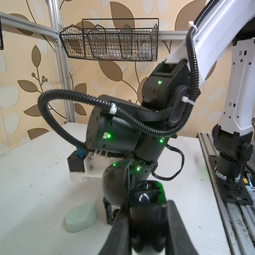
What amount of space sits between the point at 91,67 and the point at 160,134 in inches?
27.72

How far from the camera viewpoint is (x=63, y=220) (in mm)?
318

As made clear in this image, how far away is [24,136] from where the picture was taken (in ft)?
2.193

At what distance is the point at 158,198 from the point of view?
2.98 inches

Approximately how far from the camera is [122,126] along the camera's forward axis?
0.592ft

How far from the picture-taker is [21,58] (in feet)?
2.075

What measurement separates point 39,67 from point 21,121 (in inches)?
9.41

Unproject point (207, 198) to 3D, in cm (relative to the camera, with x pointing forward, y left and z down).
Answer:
(33.2, -20.3, 16.9)

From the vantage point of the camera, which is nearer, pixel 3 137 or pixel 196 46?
pixel 196 46

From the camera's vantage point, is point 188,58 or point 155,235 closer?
point 155,235

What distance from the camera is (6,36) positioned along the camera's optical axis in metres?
0.576

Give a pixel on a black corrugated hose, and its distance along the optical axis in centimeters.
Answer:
(191, 57), 18.1 centimeters

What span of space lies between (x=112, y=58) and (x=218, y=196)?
592mm

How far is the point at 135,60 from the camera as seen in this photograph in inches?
22.68

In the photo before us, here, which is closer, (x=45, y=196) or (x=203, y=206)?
(x=203, y=206)

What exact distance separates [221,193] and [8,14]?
2.901ft

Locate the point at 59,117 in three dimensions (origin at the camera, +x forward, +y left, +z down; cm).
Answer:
(83.8, 35.7, -5.1)

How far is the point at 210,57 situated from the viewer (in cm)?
20.5
